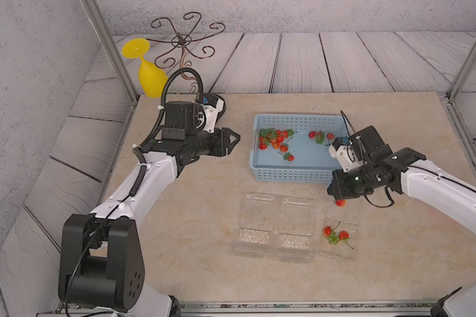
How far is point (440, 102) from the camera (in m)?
1.222
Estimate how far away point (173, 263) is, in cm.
85.4
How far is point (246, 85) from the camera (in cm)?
123.4
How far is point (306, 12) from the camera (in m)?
1.027
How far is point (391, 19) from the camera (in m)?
1.047
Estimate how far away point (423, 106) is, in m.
1.214
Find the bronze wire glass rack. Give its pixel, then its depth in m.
(183, 41), 0.939 m
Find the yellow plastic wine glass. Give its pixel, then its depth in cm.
(149, 76), 95.4 cm
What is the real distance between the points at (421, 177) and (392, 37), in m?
0.645
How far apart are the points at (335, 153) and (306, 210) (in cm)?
21.4
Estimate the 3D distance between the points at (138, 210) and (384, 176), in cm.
42.5
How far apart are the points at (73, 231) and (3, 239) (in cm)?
37.4
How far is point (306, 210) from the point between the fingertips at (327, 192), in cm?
11.1
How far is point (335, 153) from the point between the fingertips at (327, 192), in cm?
11.2
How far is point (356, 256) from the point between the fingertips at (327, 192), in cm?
17.4
